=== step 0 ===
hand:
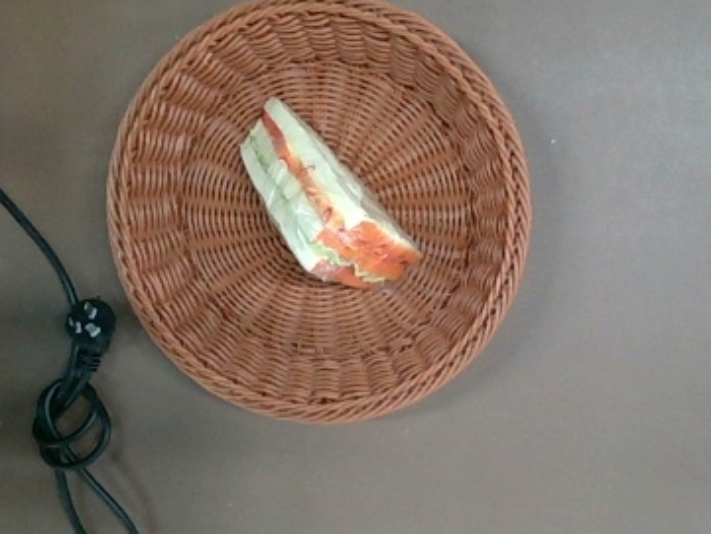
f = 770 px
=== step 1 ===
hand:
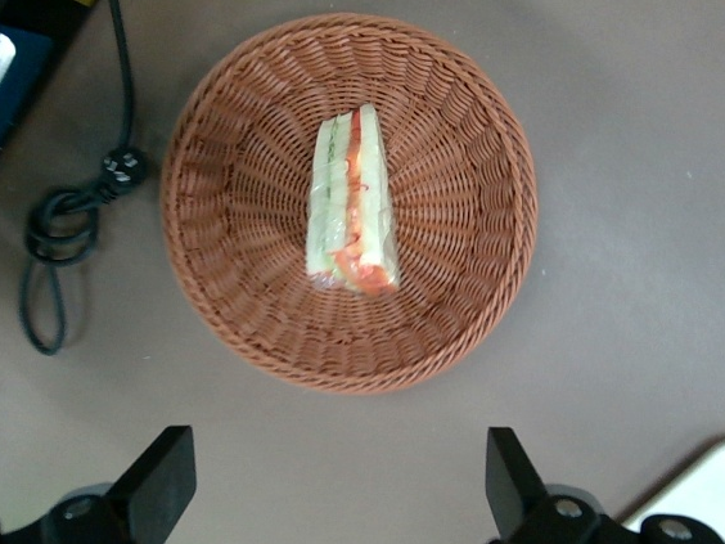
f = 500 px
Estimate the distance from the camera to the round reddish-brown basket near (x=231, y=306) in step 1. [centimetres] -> 43.0 cm
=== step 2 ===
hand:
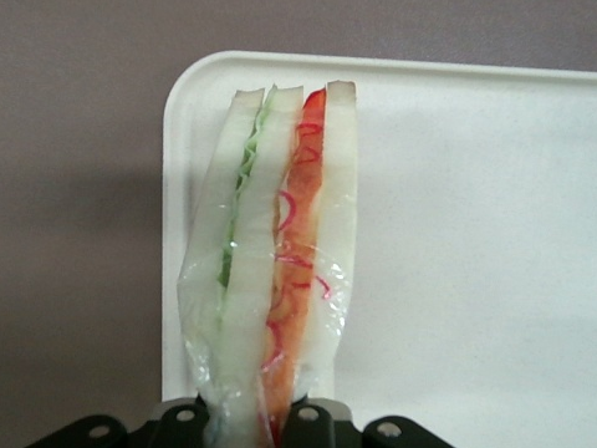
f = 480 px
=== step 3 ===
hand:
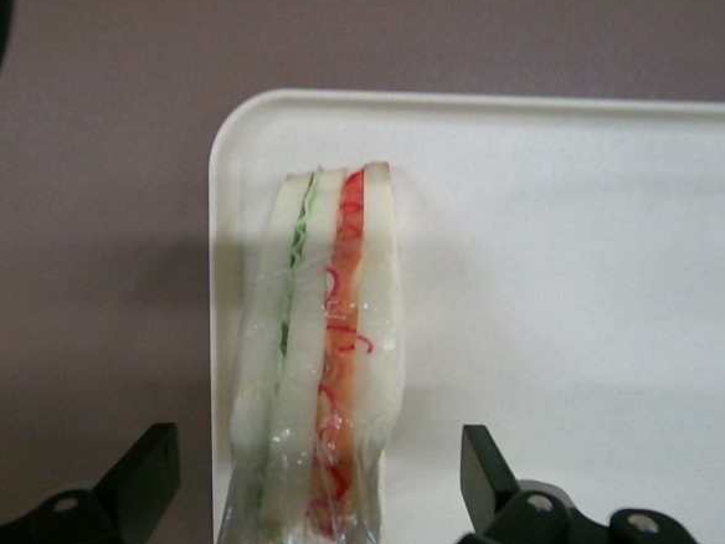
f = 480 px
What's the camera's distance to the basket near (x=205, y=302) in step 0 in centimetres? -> 58.8 cm
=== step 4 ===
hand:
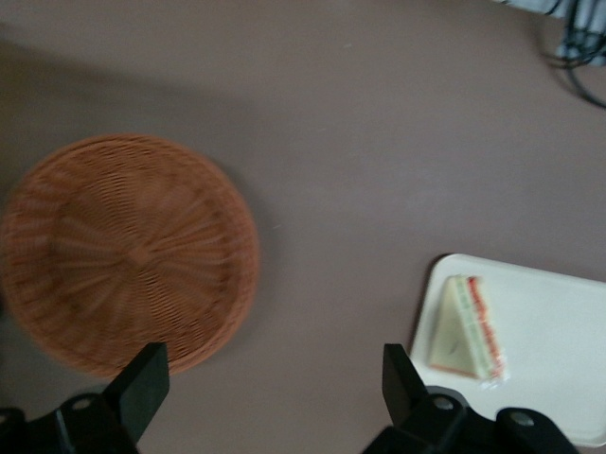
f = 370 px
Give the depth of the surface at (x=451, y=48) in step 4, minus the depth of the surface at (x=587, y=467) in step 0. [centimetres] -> -9.2 cm
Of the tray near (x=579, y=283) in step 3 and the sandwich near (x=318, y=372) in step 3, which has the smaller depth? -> The sandwich
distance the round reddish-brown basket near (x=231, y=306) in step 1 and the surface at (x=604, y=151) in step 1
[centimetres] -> 33.8 cm
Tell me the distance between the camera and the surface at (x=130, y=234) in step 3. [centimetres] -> 22.5 cm
